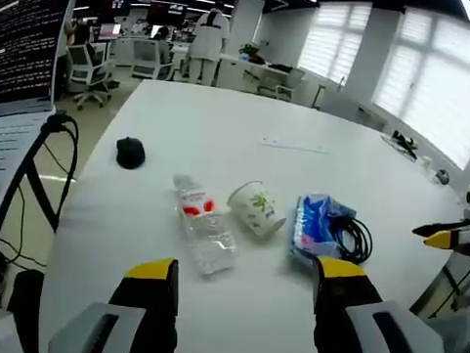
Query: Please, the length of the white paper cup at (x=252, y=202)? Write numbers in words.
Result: nine centimetres
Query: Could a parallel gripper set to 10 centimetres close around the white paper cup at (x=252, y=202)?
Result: yes
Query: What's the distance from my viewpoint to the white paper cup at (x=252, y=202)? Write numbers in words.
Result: thirty-two centimetres
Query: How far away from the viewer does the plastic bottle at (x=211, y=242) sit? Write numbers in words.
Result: twenty-nine centimetres
